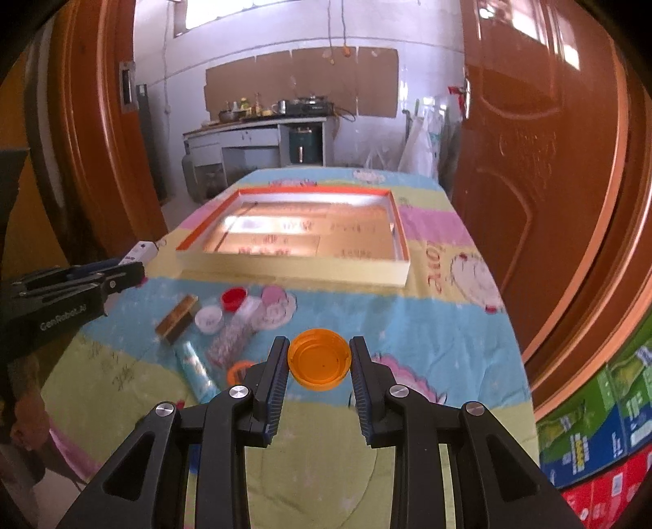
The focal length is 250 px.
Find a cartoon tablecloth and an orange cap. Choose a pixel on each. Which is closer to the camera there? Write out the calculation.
Cartoon tablecloth: at (408, 325), depth ≈ 23.3 cm
Orange cap: at (320, 360), depth ≈ 11.0 cm
Depths: 11.0 < 23.3
Answer: orange cap
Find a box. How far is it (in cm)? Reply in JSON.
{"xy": [294, 268], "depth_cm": 28.3}
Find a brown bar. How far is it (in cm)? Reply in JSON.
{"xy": [177, 319], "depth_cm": 22.7}
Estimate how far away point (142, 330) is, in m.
0.23
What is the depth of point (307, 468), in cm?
13.6
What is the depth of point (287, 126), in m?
1.57
